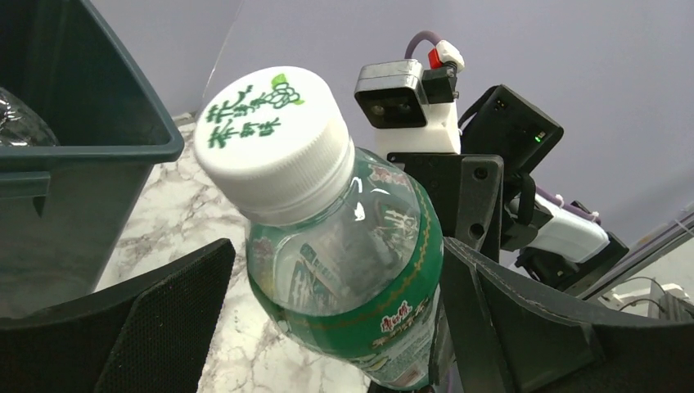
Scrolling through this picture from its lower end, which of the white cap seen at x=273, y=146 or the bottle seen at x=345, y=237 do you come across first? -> the bottle
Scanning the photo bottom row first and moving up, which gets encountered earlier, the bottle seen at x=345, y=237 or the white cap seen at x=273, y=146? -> the bottle
